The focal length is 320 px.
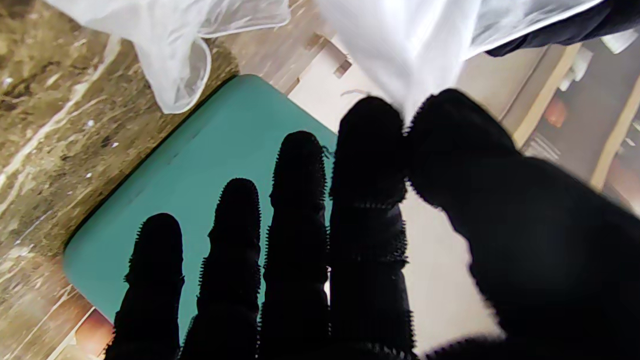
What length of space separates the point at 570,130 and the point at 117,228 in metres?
0.903

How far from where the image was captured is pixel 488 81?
741 mm

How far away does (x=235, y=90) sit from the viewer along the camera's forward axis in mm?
261

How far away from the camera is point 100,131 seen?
159 millimetres

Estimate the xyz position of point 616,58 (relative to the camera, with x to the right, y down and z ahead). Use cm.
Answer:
(70.8, -29.1, 82.8)

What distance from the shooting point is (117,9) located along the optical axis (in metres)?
0.103

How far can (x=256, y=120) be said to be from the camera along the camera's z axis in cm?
25.9

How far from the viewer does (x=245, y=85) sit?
266 millimetres

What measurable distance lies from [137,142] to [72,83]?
87 millimetres

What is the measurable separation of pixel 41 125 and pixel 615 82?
3.571ft

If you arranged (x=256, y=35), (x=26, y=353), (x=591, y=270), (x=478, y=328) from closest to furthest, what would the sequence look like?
1. (x=591, y=270)
2. (x=256, y=35)
3. (x=26, y=353)
4. (x=478, y=328)

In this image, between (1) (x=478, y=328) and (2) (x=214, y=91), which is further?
(1) (x=478, y=328)

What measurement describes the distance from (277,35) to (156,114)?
151 mm

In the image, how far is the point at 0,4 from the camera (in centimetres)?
8.0

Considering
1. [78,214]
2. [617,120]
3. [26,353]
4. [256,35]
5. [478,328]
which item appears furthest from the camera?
[617,120]

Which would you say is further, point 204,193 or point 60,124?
point 204,193

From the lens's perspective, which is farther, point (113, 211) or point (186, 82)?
point (113, 211)

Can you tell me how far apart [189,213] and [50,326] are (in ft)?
0.859

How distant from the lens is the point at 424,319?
2.140 feet

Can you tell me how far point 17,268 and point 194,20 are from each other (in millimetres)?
181

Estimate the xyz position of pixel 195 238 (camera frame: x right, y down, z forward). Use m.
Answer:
(-0.091, 0.042, 0.224)

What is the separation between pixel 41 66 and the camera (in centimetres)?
10.3

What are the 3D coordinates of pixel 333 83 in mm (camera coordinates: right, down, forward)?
(26, -201, 678)
